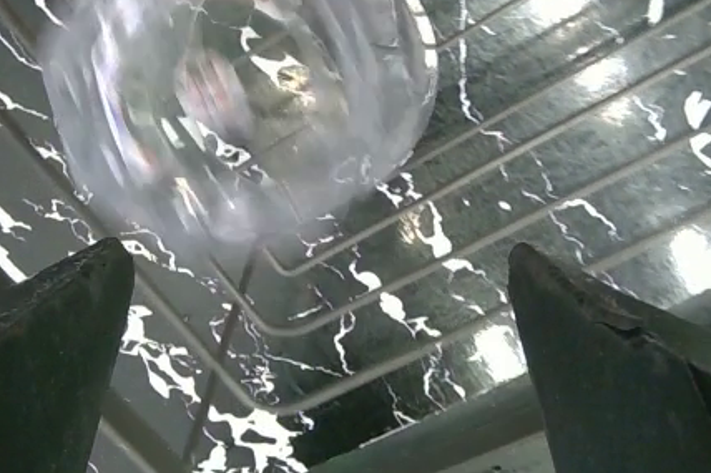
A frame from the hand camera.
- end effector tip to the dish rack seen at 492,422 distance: 8 inches.
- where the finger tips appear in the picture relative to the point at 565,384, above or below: Above.
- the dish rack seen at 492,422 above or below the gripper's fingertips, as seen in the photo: Below.
